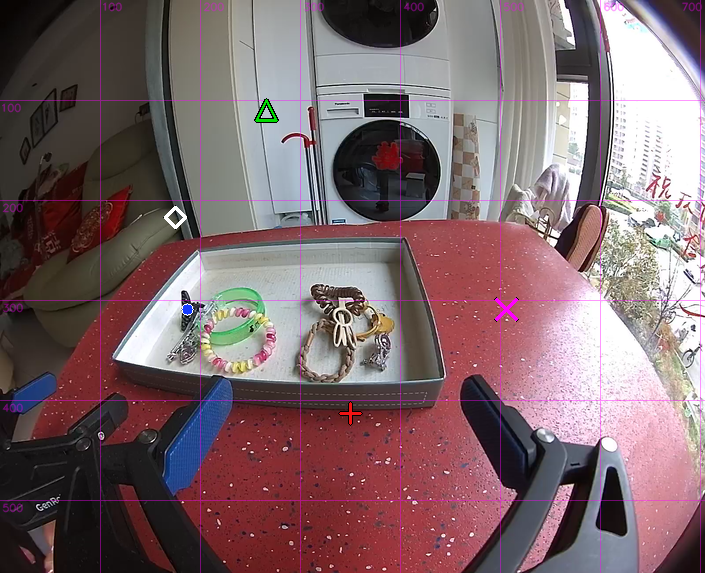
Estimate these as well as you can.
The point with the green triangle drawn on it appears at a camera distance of 957 millimetres.
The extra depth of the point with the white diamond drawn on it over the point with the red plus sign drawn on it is 774 millimetres.
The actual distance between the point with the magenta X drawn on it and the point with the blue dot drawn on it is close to 351 millimetres.
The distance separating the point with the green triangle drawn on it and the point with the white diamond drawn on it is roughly 623 millimetres.
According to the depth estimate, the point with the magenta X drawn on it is 264 millimetres from the camera.
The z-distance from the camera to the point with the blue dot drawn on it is 259 millimetres.
